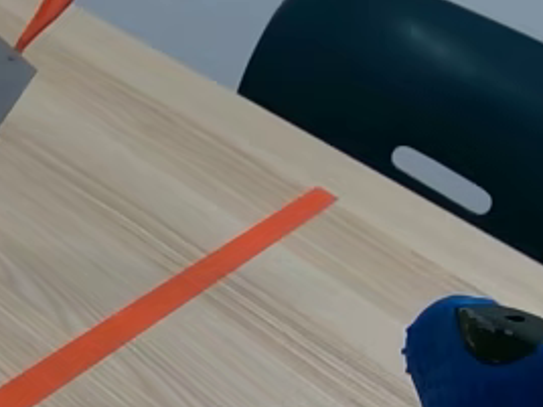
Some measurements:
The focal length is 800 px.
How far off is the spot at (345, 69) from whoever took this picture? 82.2 cm.
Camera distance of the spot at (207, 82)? 71.1 cm.
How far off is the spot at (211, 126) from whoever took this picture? 65.0 cm.
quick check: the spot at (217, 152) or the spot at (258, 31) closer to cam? The spot at (217, 152).
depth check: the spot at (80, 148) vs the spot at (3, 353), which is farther The spot at (80, 148).
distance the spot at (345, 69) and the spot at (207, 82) 17.1 cm.
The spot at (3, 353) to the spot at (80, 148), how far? 21.2 cm.
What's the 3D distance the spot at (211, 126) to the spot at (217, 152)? 3.9 cm.
